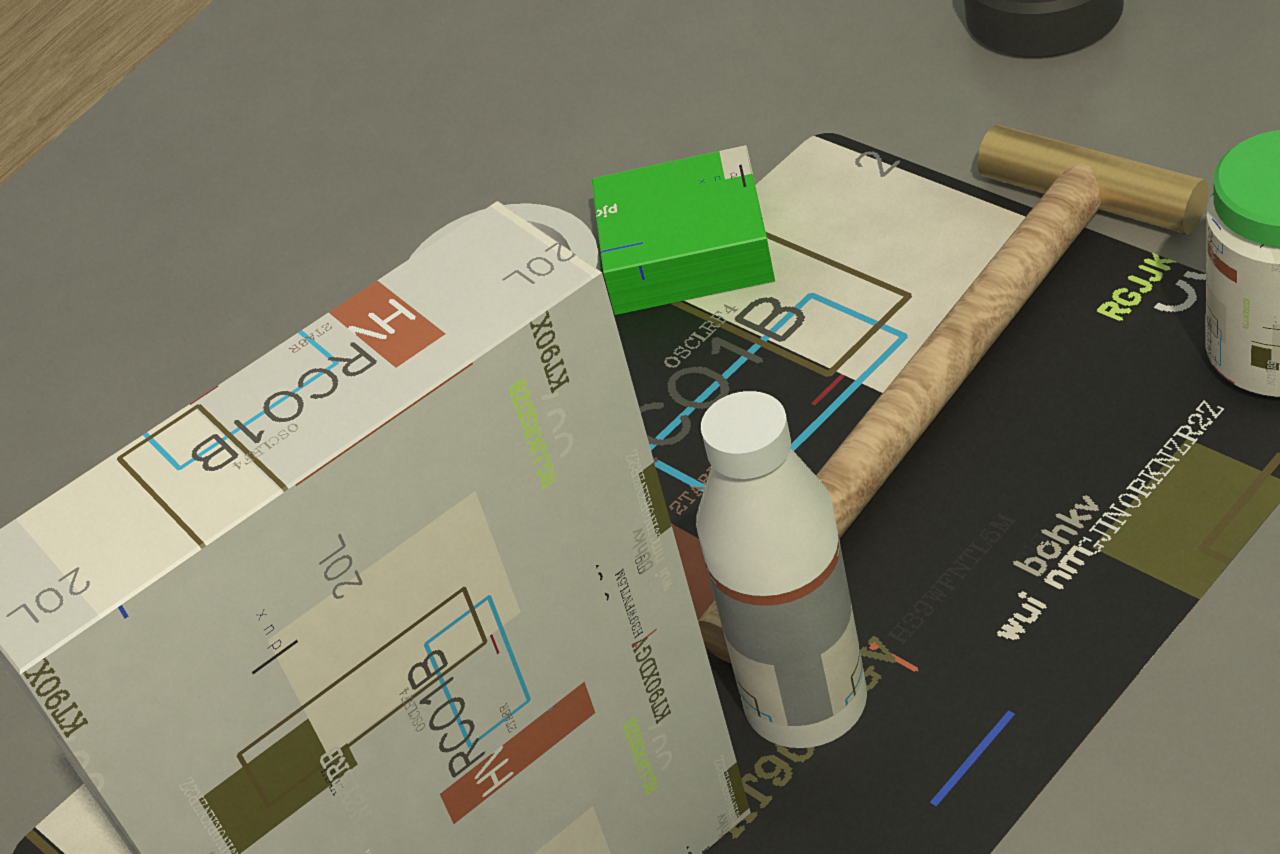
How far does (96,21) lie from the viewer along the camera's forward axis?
2998 mm

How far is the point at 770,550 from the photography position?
2.330 ft

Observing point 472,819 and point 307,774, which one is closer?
point 307,774

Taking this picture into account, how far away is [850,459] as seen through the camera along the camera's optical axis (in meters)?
0.86

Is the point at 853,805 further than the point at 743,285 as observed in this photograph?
No

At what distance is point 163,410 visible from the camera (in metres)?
1.01

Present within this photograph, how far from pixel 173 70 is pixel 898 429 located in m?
0.58

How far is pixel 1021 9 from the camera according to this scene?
1.05m

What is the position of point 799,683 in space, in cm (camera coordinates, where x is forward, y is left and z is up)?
(76.2, -6.1, -9.8)

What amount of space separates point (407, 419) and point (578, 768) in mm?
183

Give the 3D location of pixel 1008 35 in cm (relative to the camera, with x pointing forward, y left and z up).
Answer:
(106.4, -19.6, 20.8)

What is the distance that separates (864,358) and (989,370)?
5.9 centimetres

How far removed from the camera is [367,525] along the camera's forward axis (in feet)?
1.85

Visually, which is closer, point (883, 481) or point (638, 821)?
point (638, 821)

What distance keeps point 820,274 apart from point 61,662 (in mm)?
541

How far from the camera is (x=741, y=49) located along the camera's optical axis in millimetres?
1129

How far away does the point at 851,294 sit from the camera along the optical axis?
970 millimetres

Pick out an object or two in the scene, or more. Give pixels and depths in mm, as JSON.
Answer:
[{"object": "bottle", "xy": [778, 577], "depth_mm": 718}, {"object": "hammer", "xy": [994, 299], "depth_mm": 914}]
